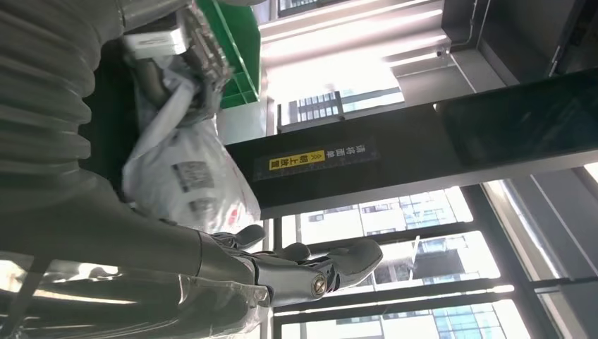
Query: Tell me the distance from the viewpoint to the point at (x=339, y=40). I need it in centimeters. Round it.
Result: It's about 389 cm away.
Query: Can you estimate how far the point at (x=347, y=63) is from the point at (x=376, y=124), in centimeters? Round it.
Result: That's roughly 376 cm.
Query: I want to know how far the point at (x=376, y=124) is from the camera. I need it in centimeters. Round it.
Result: The depth is 49 cm.
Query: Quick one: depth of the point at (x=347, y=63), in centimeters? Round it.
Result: Roughly 396 cm from the viewpoint.
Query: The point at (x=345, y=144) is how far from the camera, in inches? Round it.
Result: Roughly 19 in.
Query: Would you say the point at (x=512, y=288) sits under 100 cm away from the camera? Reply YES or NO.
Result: NO
